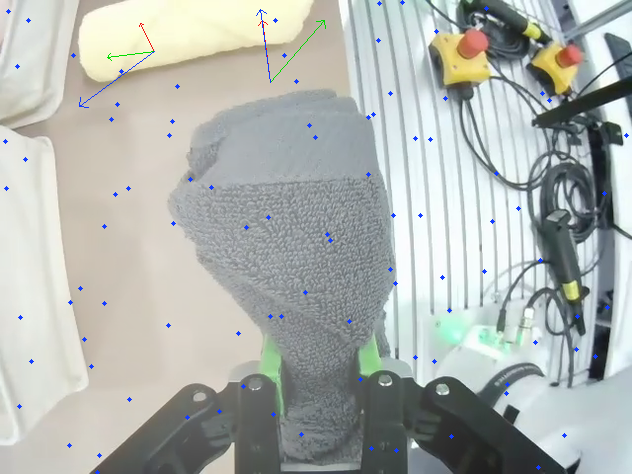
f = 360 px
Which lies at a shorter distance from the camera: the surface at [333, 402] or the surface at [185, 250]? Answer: The surface at [333, 402]
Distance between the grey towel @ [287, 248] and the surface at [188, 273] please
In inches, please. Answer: Roughly 10.2 inches
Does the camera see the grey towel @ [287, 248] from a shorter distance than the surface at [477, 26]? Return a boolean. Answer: True
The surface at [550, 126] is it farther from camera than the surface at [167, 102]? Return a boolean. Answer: True
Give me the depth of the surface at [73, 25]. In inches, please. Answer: Roughly 11.6 inches
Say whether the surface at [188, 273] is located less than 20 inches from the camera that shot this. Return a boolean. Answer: True
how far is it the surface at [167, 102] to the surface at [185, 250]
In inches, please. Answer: Roughly 6.0 inches
